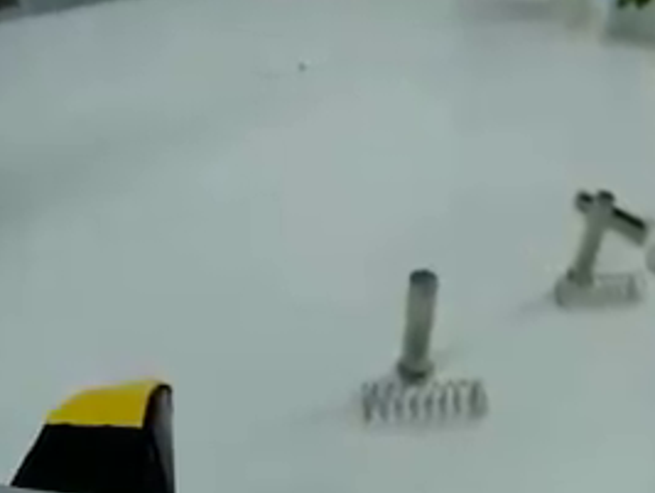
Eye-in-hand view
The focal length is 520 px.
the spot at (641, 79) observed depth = 22.2 inches
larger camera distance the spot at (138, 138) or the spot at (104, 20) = the spot at (104, 20)
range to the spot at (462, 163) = 15.3 inches
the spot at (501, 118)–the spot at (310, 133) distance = 7.1 inches
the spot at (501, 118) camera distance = 18.0 inches
